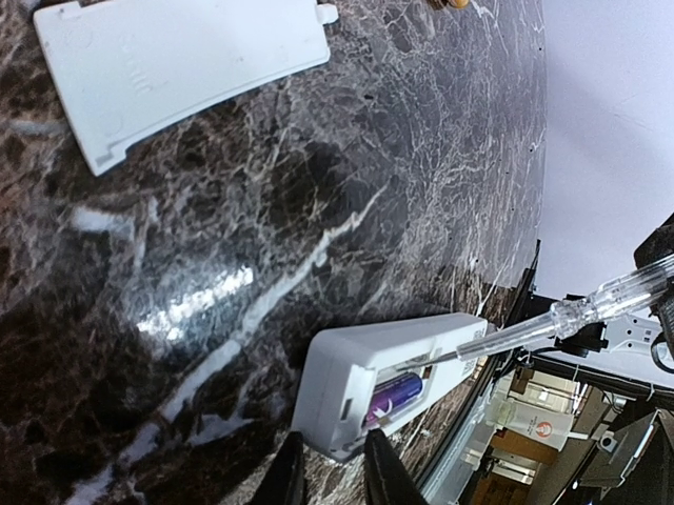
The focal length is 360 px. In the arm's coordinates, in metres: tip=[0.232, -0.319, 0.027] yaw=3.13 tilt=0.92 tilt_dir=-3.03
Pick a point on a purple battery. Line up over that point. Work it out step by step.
Purple battery: pixel (396, 391)
Where the gripper would land: (336, 445)
Error right in the picture ≈ 0.029 m
Error up in the picture ≈ 0.001 m
Picture right, in the arm's axes = (cos(yaw), sin(yaw)) = (cos(3.13), sin(3.13)) = (-1.000, 0.012)
Picture up, in the arm's axes = (-sin(yaw), cos(yaw)) = (-0.012, -1.000)
Move = error right * picture right + error up * picture up = 0.029 * (-1.000, 0.012) + 0.001 * (-0.012, -1.000) = (-0.029, -0.001) m
Goal = tip + move = (0.232, -0.319) + (-0.029, -0.001) = (0.203, -0.320) m
Distance to move = sqrt((-0.029)^2 + (-0.001)^2) = 0.029 m
Lined up before the move (within 0.02 m)? 0.029 >= 0.02, so no
